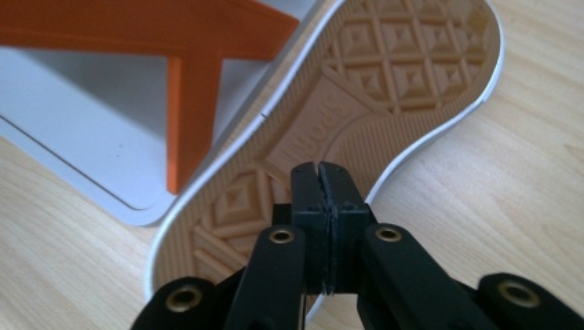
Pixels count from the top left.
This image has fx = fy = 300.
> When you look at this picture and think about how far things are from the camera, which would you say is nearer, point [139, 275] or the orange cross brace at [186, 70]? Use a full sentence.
Of point [139, 275] and the orange cross brace at [186, 70], nearest the camera position is the orange cross brace at [186, 70].
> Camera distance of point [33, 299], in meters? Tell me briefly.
The distance between the lens and point [33, 299] is 0.185 m.
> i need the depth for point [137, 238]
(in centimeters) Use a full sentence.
In this image, the depth of point [137, 238] is roughly 19.0 cm.
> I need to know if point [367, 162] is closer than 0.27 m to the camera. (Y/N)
Y
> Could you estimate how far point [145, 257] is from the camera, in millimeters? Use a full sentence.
Seen from the camera, point [145, 257] lies at a depth of 187 mm.
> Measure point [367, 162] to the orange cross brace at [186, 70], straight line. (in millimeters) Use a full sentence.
Between point [367, 162] and the orange cross brace at [186, 70], the distance is 87 mm.
